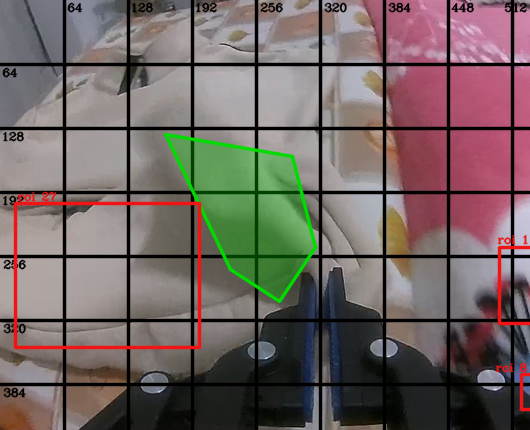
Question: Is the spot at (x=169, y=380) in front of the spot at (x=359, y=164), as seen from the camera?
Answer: Yes.

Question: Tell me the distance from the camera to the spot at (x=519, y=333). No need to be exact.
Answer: Roughly 13 cm.

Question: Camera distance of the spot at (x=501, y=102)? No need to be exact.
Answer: Roughly 24 cm.

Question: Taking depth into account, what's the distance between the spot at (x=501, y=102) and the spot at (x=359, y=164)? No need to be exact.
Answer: Roughly 14 cm.

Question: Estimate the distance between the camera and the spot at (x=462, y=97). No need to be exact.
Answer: Roughly 25 cm.

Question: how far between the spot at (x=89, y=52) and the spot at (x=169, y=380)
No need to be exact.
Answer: Roughly 73 cm.

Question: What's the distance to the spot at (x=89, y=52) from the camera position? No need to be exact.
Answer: Roughly 60 cm.

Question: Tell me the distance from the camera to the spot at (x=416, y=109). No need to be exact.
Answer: Roughly 27 cm.

